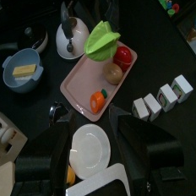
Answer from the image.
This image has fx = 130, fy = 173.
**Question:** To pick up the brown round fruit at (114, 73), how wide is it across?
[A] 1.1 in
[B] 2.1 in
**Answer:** B

